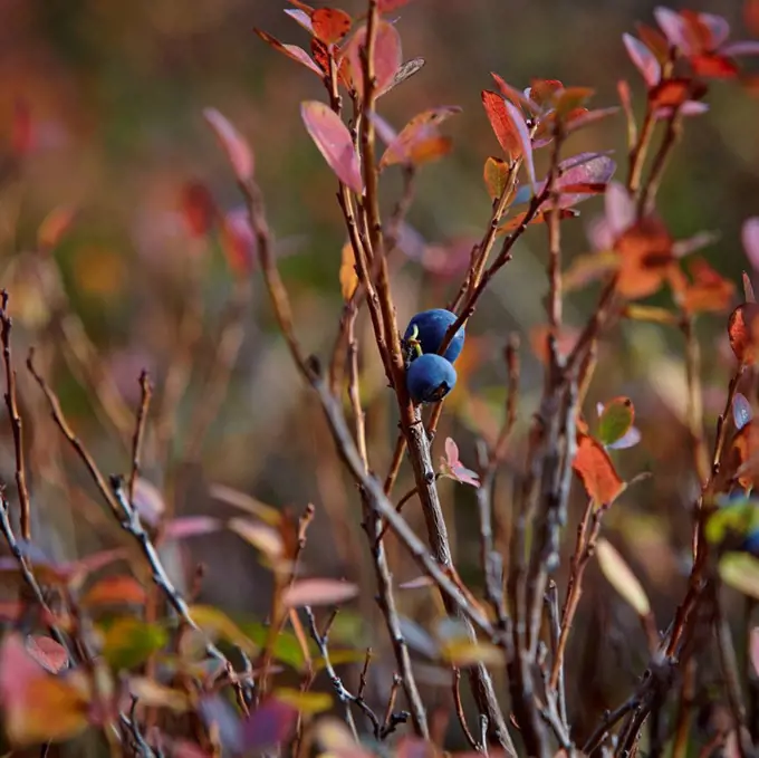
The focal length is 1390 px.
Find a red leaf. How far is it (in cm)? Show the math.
Position in the image: (333, 142)
Opposite edges: (308, 101), (361, 192)
Size in the image = sqrt((361 - 308)^2 + (192 - 101)^2) = 105 px
Actual size ≈ 1.5 cm
Distance = focal length * actual size / size in the image = 1390 * 1.5 / 105 = 19.9 cm
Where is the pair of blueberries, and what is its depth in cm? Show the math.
Position in the image: (426, 357)
Opposite edges: (426, 402), (434, 308)
Size in the image = sqrt((434 - 426)^2 + (402 - 308)^2) = 94 px
Actual size ≈ 1.5 cm
Distance = focal length * actual size / size in the image = 1390 * 1.5 / 94 = 22.2 cm
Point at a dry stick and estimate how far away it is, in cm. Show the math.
Position in the image: (123, 510)
Opposite edges: (27, 358), (226, 664)
Size in the image = sqrt((226 - 27)^2 + (664 - 358)^2) = 365 px
Actual size ≈ 5.7 cm
Distance = focal length * actual size / size in the image = 1390 * 5.7 / 365 = 21.7 cm
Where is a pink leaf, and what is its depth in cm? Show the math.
Position in the image: (522, 138)
Opposite edges: (512, 103), (534, 191)
Size in the image = sqrt((534 - 512)^2 + (191 - 103)^2) = 91 px
Actual size ≈ 1.3 cm
Distance = focal length * actual size / size in the image = 1390 * 1.3 / 91 = 19.9 cm
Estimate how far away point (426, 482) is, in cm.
22.0
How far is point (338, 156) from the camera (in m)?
0.204
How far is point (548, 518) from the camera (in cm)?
18.7
